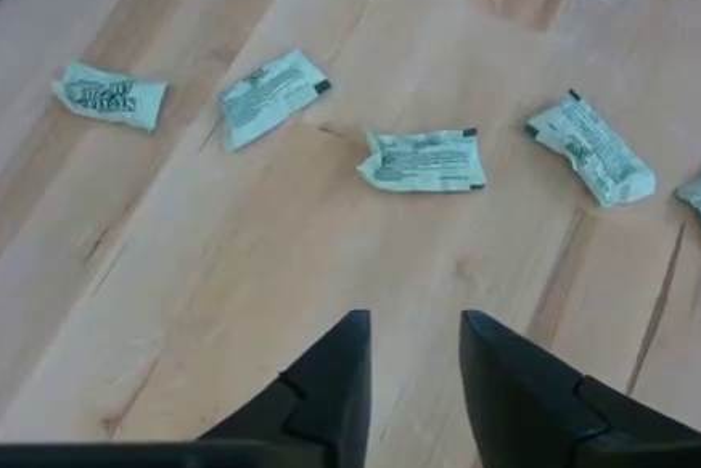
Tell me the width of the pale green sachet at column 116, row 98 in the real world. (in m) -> 0.024 meters
